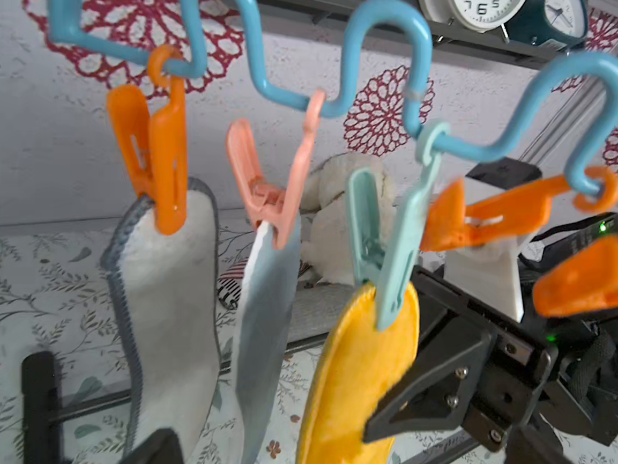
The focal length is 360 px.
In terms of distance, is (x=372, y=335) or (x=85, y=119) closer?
(x=372, y=335)

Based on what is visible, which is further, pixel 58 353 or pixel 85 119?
pixel 85 119

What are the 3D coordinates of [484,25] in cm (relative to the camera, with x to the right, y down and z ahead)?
(18.9, -20.7, 36.8)

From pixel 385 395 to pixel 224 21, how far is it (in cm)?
41.9

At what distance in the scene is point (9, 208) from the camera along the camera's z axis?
51.6cm

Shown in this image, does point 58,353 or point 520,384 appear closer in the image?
point 520,384

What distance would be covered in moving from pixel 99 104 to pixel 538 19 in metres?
0.530

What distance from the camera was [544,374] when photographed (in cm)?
17.7

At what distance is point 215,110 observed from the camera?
1.678ft

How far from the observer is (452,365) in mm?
176

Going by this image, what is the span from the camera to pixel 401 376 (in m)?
0.172

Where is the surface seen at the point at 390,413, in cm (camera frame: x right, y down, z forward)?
(4.0, 8.4, 17.0)

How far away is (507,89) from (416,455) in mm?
644

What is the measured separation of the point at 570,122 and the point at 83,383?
1005 mm

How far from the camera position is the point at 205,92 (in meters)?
0.489

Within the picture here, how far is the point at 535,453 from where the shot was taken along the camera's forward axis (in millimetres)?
73

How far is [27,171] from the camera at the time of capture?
1.602ft
